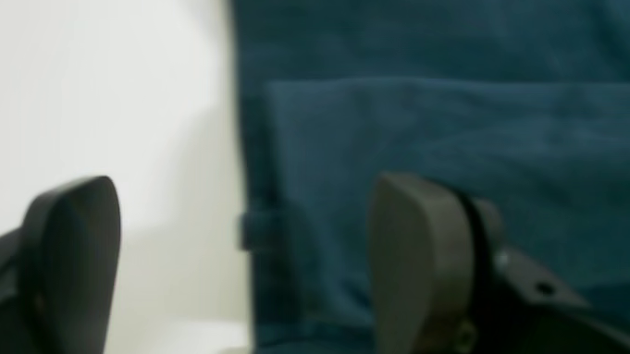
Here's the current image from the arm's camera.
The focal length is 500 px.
<question>Checking: how far is the point at x=389, y=146 from my camera right now (cm)? Round it. Write numbers in words.</question>
<answer>Sixteen centimetres</answer>
<question>please estimate depth for the t-shirt at x=534, y=86
Answer in cm. Round it. Write numbers in words.</question>
<answer>Sixteen centimetres</answer>
<question>Of the point at x=547, y=287 and the point at x=307, y=154, which has the smaller depth?</question>
<answer>The point at x=547, y=287</answer>
<question>Let me check the distance from the t-shirt at x=534, y=86 to the point at x=259, y=79. Answer in cm. Round it. Write numbers in words.</question>
<answer>Eight centimetres</answer>
<question>How far from the camera would you say the point at x=259, y=79 is (cm)? Round it. Write numbers in words.</question>
<answer>Eighteen centimetres</answer>
<question>Which is closest to the camera between the point at x=372, y=156 and the point at x=94, y=222?</question>
<answer>The point at x=94, y=222</answer>
<question>How much distance separates the camera from the point at x=118, y=18 (cm)? Round it. Write numbers in words.</question>
<answer>Nineteen centimetres</answer>
